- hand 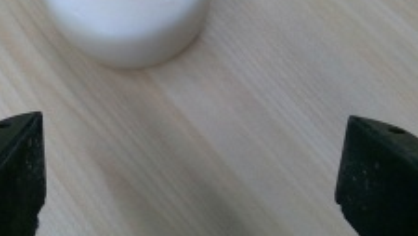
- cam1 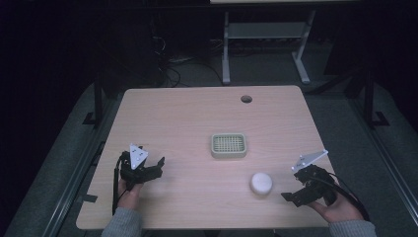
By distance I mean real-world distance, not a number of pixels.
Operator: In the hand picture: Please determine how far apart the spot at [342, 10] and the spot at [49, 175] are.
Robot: Approximately 14.4 centimeters.
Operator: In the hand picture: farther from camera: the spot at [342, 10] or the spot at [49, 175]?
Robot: The spot at [342, 10].
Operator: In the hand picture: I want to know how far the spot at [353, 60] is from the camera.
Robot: Approximately 18.2 centimeters.
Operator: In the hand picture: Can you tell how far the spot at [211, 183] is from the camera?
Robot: Approximately 16.7 centimeters.
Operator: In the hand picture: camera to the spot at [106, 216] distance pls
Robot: Approximately 16.0 centimeters.
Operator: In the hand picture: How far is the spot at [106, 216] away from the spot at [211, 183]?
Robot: Approximately 4.4 centimeters.
